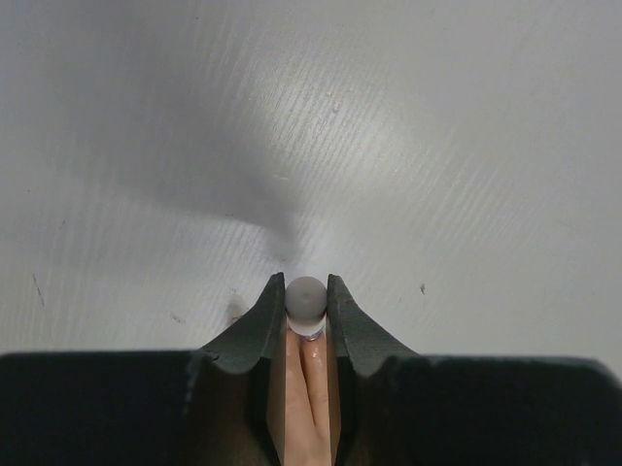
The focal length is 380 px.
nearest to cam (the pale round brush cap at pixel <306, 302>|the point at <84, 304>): pale round brush cap at pixel <306, 302>
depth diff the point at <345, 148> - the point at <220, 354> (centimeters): 8.3
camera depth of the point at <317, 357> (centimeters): 19.9
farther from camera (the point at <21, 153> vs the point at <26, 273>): point at <26, 273>
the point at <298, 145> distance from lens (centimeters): 15.3
